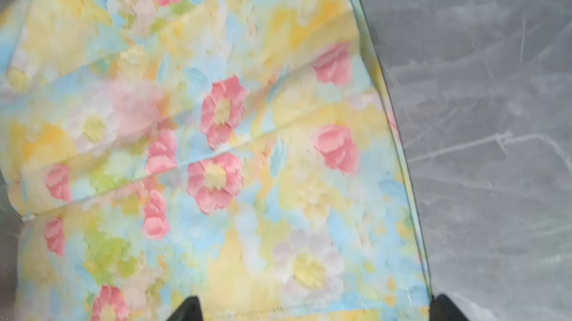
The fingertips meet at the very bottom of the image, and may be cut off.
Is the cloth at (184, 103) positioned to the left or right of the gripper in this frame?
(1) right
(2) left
2
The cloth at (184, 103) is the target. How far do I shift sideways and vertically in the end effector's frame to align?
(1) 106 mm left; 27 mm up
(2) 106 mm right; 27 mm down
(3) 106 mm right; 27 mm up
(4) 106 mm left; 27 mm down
4
